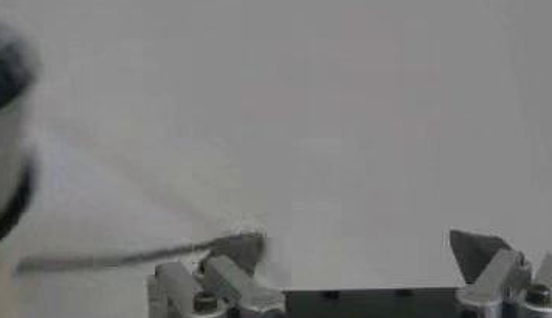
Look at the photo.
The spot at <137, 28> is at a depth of 61.7cm.
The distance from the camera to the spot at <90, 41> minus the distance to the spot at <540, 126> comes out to 31.4cm.
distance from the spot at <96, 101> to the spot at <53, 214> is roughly 17.4cm
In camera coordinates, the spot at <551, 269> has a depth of 16.4cm.
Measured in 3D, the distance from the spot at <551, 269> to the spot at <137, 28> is 55.3cm.
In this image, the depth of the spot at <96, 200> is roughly 60.2cm.
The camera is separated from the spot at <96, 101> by 68.2cm.
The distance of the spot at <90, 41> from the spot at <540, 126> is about 54.7cm.
